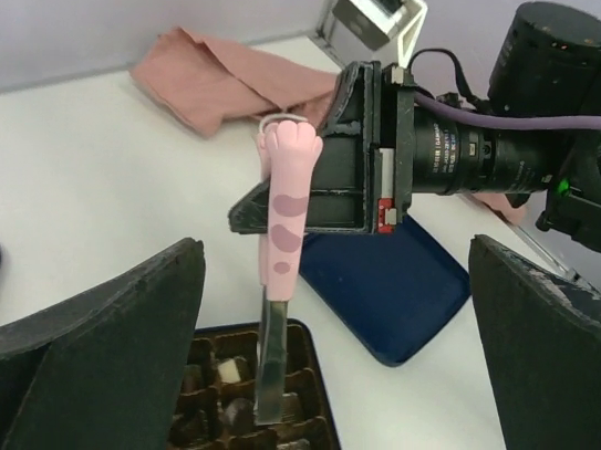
Tell me whether the jaws would still fall short of the brown gridded liner once pushed 4.4 centimeters along their axis.

No.

How far laterally do the gripper fingers have to travel to be aligned with the brown gridded liner in centimetres? Digits only. Count left as positive.

11

